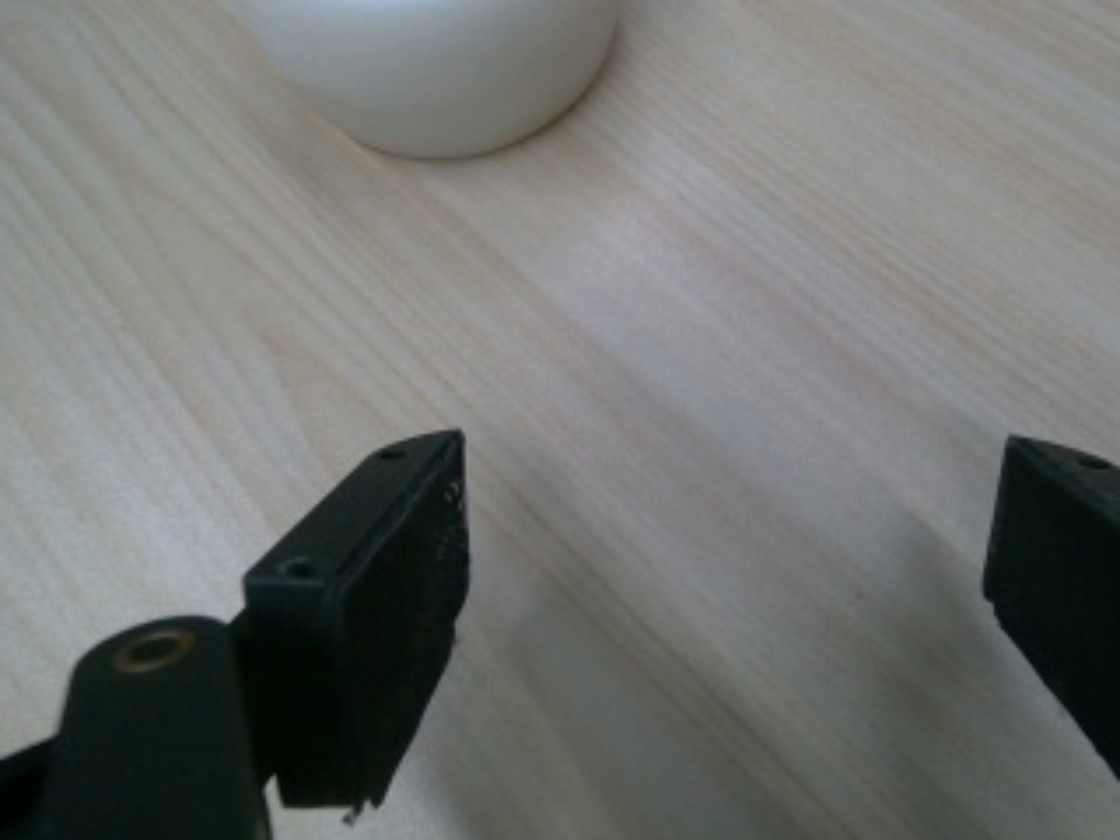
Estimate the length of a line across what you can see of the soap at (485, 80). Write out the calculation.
Actual size ≈ 5.3 cm
Endpoints: (285, 80), (593, 80)
Apparent size = 593 - 285 = 308 px
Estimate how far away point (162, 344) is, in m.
0.132
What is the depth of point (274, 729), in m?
0.065
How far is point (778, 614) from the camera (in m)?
0.111
